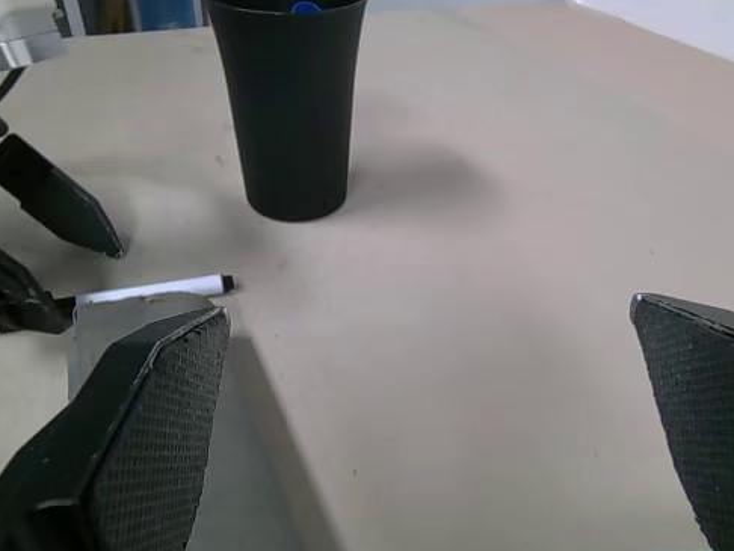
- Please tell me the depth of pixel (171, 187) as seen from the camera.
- Depth: 37.2 cm.
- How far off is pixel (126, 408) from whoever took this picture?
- Its depth is about 6.6 cm.
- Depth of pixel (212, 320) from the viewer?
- It's about 9.3 cm away.
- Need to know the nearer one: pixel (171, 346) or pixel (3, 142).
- Pixel (171, 346), I think.
